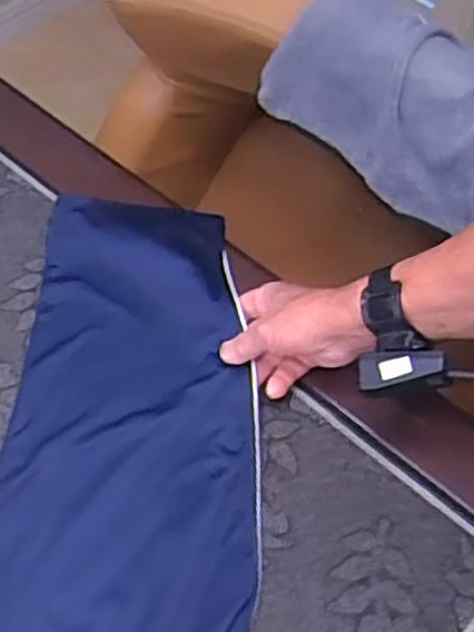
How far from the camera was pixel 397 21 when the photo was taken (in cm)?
68.4

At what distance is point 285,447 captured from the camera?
71.5cm

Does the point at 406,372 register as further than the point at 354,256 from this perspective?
No

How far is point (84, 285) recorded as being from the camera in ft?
2.642

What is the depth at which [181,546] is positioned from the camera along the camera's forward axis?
0.646 m

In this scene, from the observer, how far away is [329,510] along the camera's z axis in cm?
68.4

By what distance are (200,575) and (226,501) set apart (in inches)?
2.55

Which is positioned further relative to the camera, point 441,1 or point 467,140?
point 441,1

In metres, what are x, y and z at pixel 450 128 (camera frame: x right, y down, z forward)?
(0.174, -0.153, 0.660)

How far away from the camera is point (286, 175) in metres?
1.105

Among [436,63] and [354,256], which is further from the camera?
[354,256]

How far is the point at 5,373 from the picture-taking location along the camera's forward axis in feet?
2.517

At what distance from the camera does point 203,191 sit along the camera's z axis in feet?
3.880

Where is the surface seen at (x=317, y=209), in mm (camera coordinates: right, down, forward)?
(109, -144, 1097)

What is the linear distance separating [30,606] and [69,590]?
0.031m

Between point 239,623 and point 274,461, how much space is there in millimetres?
139

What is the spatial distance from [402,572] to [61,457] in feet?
0.979

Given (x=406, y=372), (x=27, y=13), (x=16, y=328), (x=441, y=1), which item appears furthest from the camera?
(x=27, y=13)

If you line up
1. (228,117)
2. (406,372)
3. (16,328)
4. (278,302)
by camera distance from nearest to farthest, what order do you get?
(406,372)
(278,302)
(16,328)
(228,117)

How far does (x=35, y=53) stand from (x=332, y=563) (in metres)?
1.820

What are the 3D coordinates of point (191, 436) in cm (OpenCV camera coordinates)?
(-3.9, 10.5, 71.5)

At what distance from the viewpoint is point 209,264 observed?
79.8 centimetres

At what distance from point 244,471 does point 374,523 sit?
0.115 metres
